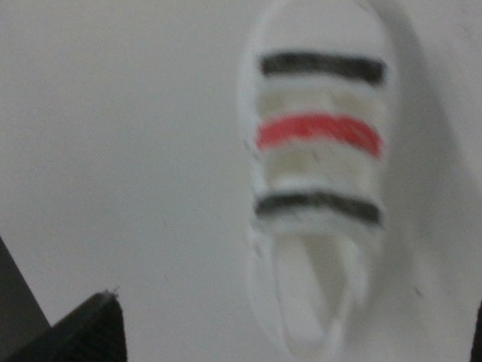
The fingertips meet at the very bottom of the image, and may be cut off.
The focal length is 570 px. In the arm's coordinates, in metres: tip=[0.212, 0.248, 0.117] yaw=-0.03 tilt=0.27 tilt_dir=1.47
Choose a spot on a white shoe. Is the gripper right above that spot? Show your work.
White shoe: pixel (317, 175)
Spot straight below the gripper: (279, 261)
Offset right in the image: about 0.013 m
Offset up in the image: about 0.030 m
Image right, in the arm's axes = (cos(yaw), sin(yaw)) = (cos(-0.03), sin(-0.03)) = (1.000, -0.030)
Image up, in the arm's axes = (-sin(yaw), cos(yaw)) = (0.030, 1.000)
Move = offset right * image right + offset up * image up = 0.013 * (1.000, -0.030) + 0.030 * (0.030, 1.000) = (0.014, 0.030) m
Goal = tip + move = (0.212, 0.248) + (0.014, 0.030) = (0.226, 0.278) m
Length of the move = sqrt(0.014^2 + 0.030^2) = 0.033 m
Lined up (within 0.02 m)? 0.033 >= 0.02, so no
